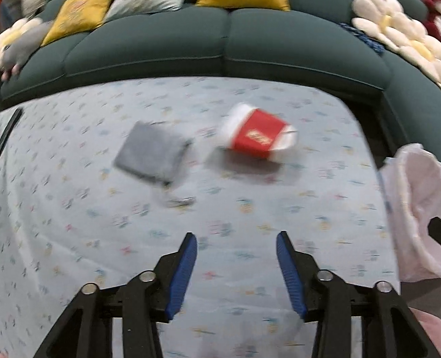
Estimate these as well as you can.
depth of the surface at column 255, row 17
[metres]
Approximately 0.654 metres.

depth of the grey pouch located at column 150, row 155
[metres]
Approximately 0.244 metres.

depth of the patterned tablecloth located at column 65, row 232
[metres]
Approximately 0.213 metres.

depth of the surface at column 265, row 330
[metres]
Approximately 0.168 metres.

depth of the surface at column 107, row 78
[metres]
Approximately 0.678 metres.

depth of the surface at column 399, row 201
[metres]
Approximately 0.212 metres.

